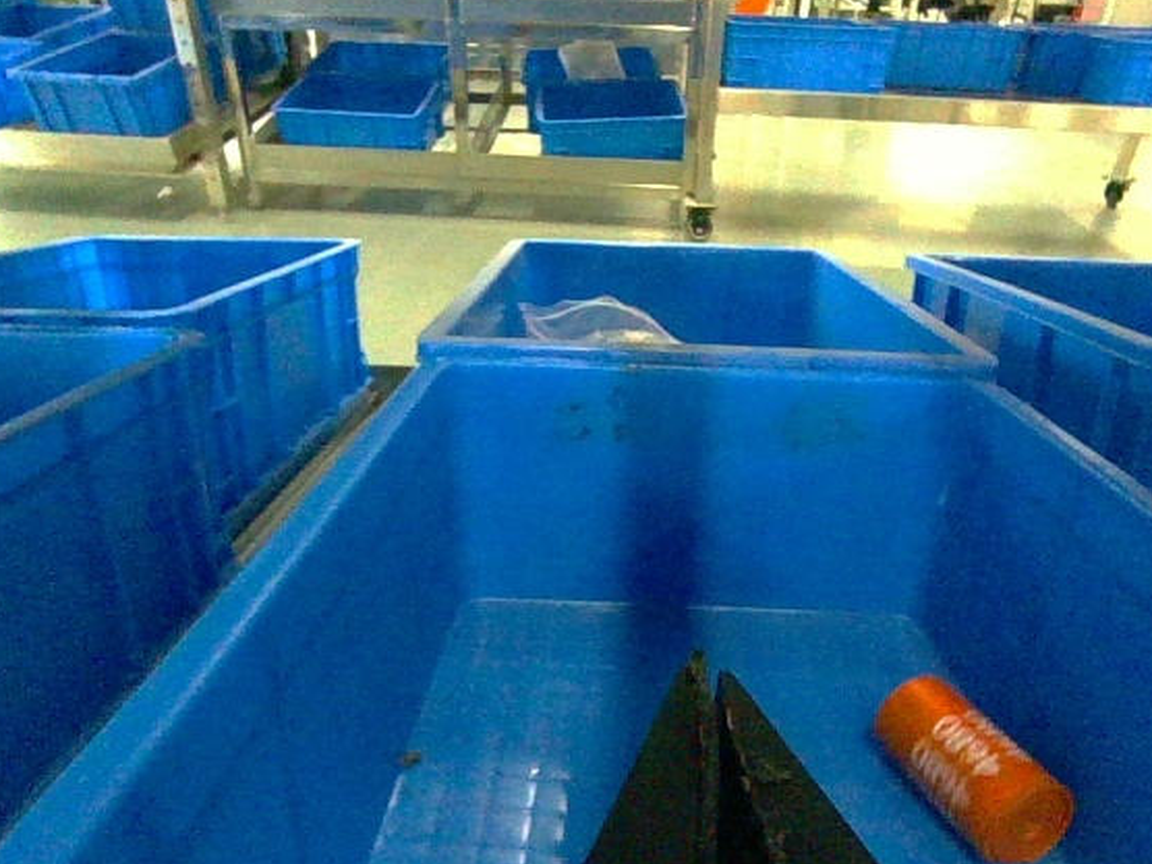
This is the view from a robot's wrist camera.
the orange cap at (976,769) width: 1.7 inches
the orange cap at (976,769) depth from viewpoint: 13.8 inches
